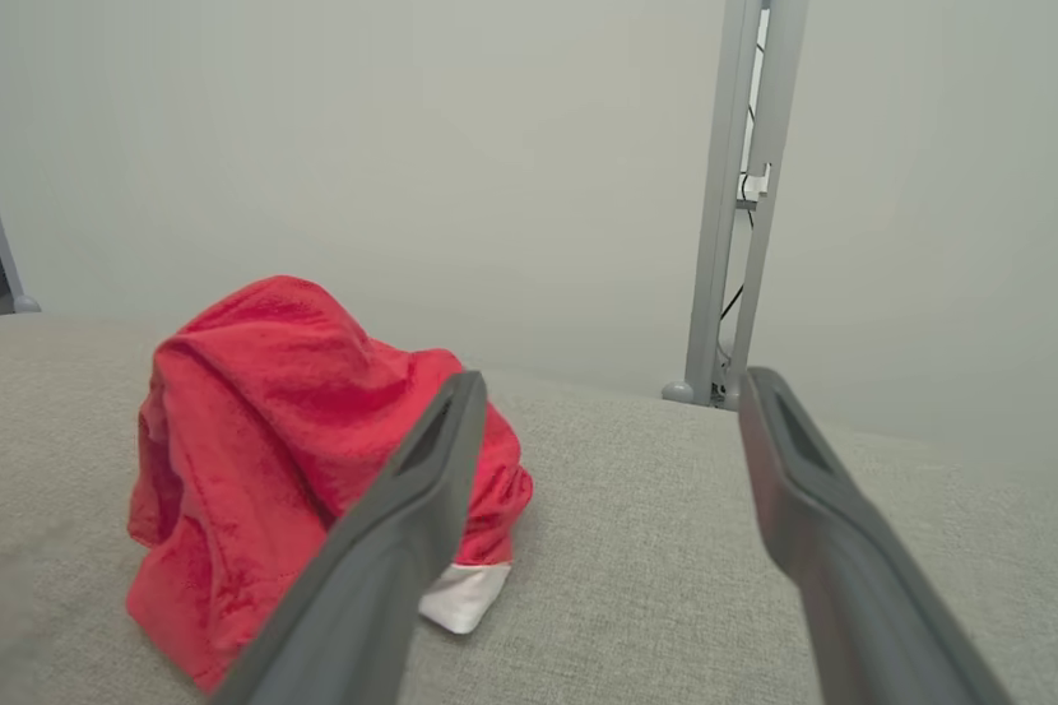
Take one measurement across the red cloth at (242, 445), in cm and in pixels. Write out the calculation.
Actual span ≈ 12.3 cm
Endpoints: (129, 592), (346, 312)
Apparent span = √((346 − 129)² + (592 − 312)²) = 354 px
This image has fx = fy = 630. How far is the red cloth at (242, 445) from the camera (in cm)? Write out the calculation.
Distance = focal length × actual span ÷ apparent span = 630 × 12.3 ÷ 354 = 21.9 cm
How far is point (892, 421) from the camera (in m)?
0.704
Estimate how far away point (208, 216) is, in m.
0.773
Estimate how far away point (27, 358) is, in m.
0.450
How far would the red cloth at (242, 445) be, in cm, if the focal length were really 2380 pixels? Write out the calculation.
Distance = focal length × actual span ÷ apparent span = 2380 × 12.3 ÷ 354 = 82.7 cm
